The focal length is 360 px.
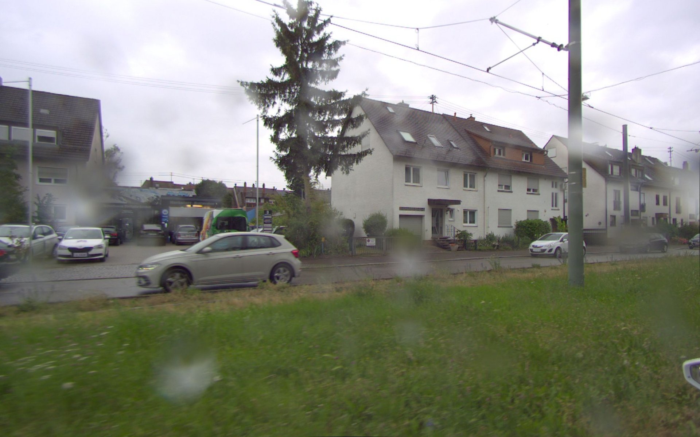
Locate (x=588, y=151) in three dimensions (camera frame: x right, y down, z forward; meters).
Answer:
(27.24, -7.76, 41.47)

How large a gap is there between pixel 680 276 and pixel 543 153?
31829 mm

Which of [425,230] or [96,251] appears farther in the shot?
[425,230]

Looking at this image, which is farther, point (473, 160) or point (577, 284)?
point (473, 160)

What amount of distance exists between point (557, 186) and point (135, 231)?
3915cm

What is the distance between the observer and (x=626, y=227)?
3901 cm

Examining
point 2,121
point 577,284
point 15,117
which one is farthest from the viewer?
point 15,117

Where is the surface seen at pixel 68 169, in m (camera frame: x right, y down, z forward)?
(-23.72, -4.18, 29.94)

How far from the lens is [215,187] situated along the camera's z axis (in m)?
79.9

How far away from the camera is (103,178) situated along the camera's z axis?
4499 centimetres

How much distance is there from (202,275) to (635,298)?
889 centimetres

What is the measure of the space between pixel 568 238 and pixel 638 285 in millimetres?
1467

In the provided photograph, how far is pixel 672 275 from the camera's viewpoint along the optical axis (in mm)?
8256

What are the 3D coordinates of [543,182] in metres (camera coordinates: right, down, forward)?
(17.91, -3.47, 33.66)

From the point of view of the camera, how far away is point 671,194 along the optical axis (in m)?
47.6

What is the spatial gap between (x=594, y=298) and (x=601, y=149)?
167 feet

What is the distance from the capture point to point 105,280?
10386mm

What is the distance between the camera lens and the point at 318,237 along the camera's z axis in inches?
756

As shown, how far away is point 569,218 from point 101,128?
5241 cm

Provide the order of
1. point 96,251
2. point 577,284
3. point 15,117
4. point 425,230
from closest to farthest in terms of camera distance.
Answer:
point 577,284, point 96,251, point 425,230, point 15,117

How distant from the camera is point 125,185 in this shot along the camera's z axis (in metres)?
38.2

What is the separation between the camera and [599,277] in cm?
815

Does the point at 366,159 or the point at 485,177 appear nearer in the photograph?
the point at 366,159
